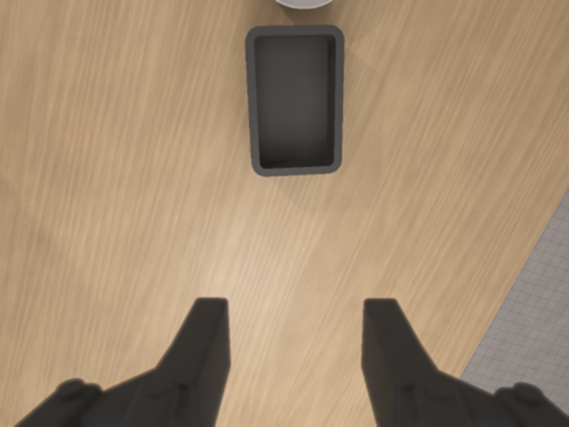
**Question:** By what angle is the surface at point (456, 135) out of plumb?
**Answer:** 90 degrees

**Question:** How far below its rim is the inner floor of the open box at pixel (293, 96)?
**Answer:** 3.9 cm

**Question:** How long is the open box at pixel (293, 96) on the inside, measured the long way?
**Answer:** 12.2 cm

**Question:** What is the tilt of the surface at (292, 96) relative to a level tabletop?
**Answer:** 0 degrees

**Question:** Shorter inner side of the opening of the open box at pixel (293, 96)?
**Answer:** 7.5 cm

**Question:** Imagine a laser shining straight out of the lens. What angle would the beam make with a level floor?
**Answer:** 70 degrees

